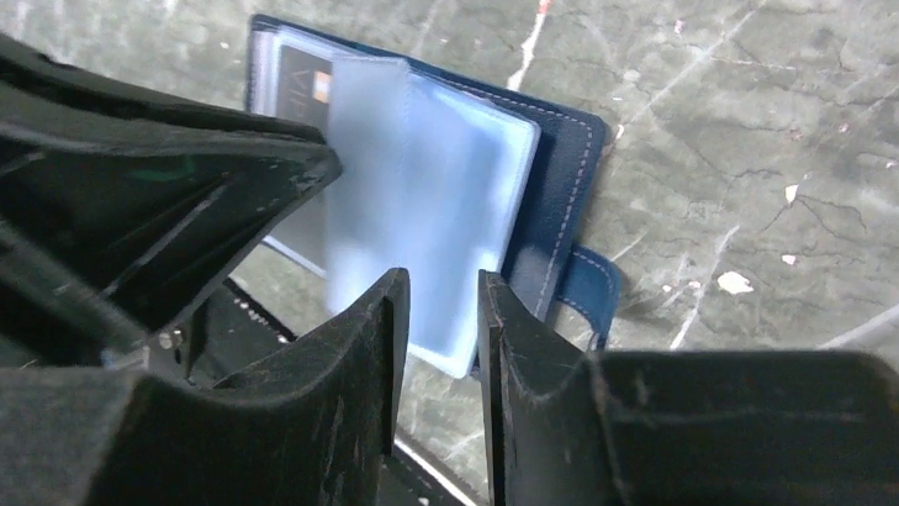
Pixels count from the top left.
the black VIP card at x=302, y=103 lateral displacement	Left: 6.0 cm
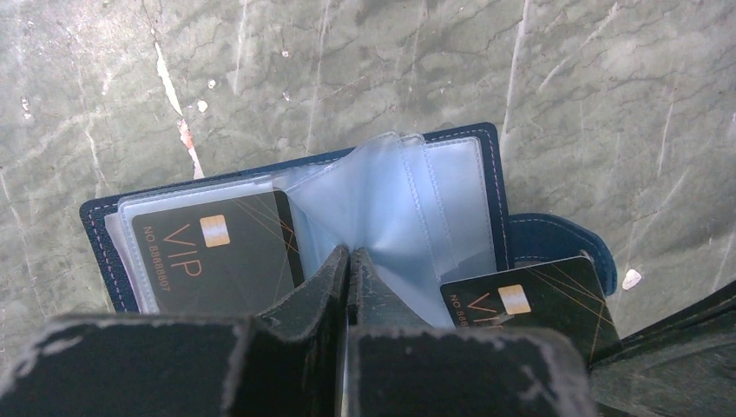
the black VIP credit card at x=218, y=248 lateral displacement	Left: 4.8 cm
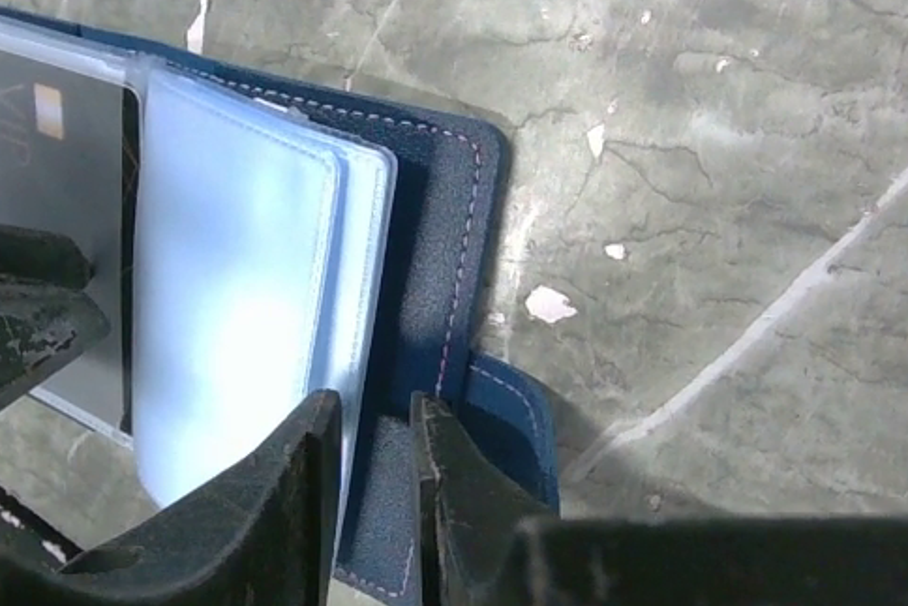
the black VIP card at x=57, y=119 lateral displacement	Left: 7.3 cm
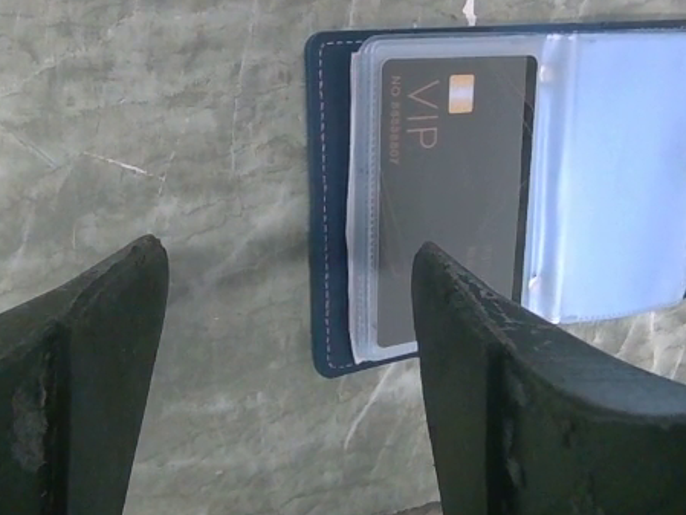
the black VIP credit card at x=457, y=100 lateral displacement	Right: 4.7 cm
